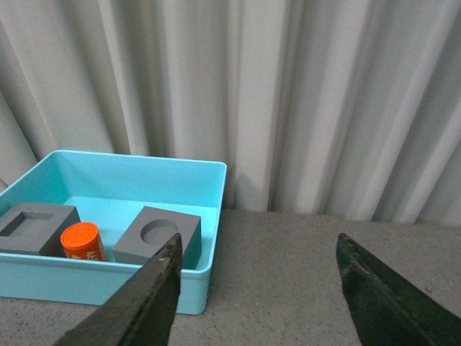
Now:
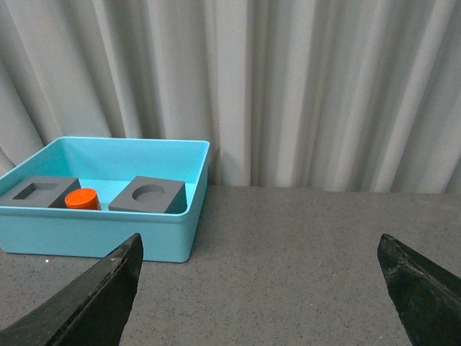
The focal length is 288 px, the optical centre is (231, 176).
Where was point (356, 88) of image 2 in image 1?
[397, 112]
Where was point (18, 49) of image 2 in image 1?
[6, 49]
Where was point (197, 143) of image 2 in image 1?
[212, 164]
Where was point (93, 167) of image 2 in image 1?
[92, 184]
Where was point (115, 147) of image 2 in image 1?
[119, 164]
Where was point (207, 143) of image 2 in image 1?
[224, 165]
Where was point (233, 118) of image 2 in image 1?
[255, 139]
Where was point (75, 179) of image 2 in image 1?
[73, 208]
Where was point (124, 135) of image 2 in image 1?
[129, 150]
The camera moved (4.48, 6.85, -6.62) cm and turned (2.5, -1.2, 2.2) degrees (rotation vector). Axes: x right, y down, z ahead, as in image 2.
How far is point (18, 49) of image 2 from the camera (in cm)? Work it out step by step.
In image 1: (6, 49)
Lens distortion: small
Corrected for the turn = (6, 49) rotated by (-2.5, 1.2, -2.2) degrees = (15, 74)
Disparity in y = 74 − 49 = 25 px
Pixels from centre = 74 − 176 = -102 px
Depth = (focal length × move down − pixels from centre × move ahead) / disparity = (288 × 6.85 − (-102) × (-6.62)) / 25 = (1972.8 − 675.24) / 25 = 1297.56 / 25 = 51.9 cm
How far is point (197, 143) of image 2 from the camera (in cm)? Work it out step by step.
In image 1: (212, 164)
Lens distortion: small
Corrected for the turn = (212, 164) rotated by (-2.5, 1.2, -2.2) degrees = (218, 177)
Disparity in y = 177 − 143 = 34 px
Pixels from centre = 177 − 176 = 1 px
Depth = (focal length × move down − pixels from centre × move ahead) / disparity = (288 × 6.85 − 1 × (-6.62)) / 34 = (1972.8 − (-6.62)) / 34 = 1979.42 / 34 = 58.2 cm
